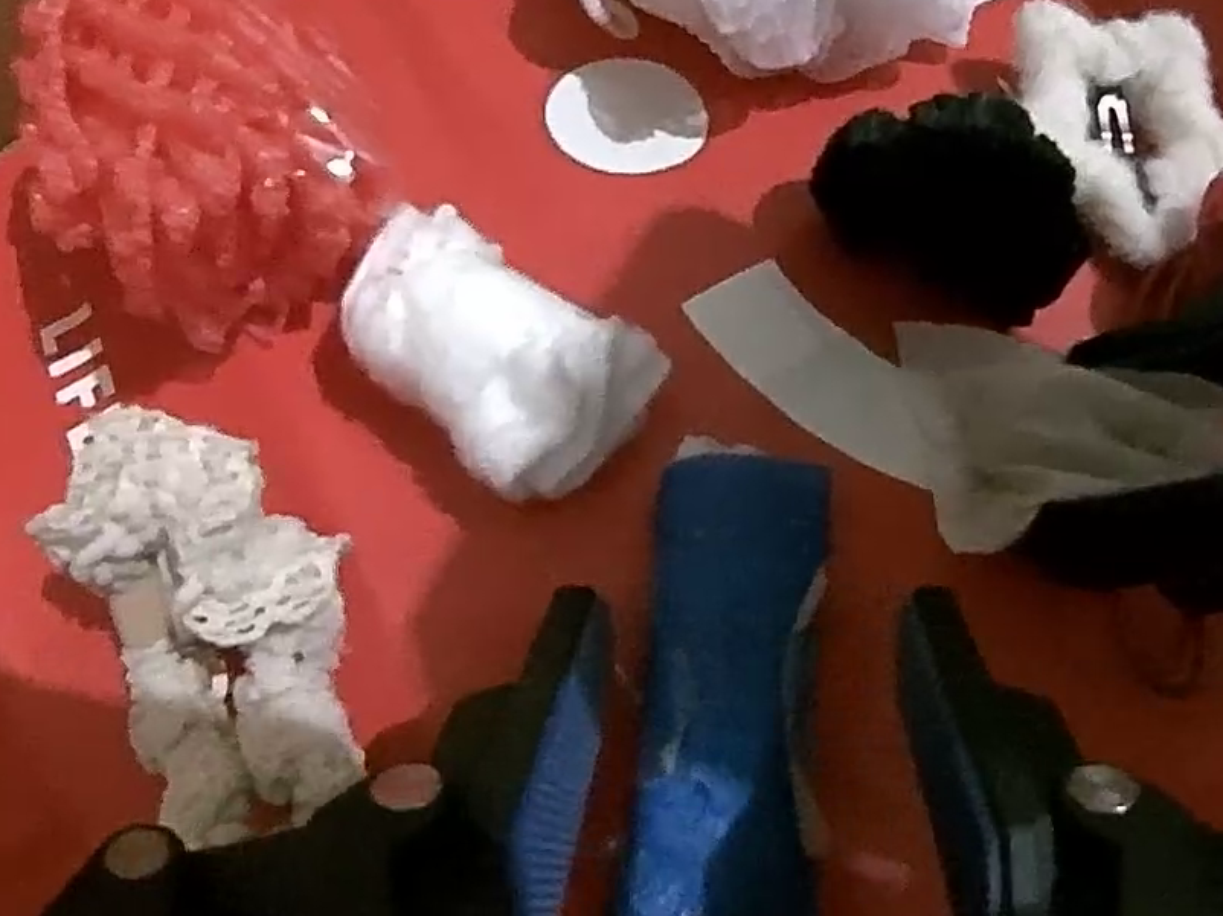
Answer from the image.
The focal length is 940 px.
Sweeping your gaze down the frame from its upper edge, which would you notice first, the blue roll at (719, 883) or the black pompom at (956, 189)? The black pompom
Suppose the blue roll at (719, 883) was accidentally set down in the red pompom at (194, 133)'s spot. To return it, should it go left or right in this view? Right
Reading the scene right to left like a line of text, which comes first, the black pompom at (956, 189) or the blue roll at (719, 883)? The black pompom
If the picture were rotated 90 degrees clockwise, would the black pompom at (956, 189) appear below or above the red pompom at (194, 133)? Below
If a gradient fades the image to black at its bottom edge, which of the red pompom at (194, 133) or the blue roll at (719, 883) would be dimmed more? The blue roll
